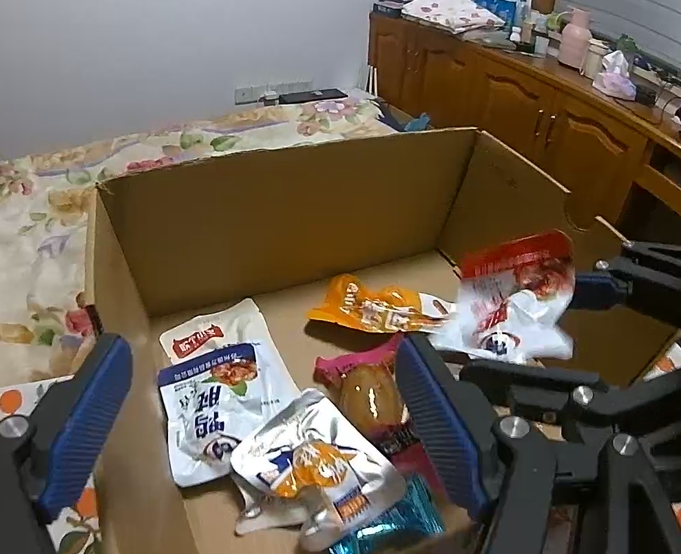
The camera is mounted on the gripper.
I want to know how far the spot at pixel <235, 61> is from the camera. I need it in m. 1.756
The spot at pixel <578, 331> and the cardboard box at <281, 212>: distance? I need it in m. 0.234
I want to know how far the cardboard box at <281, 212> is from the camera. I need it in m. 0.294
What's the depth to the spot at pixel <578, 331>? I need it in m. 0.272
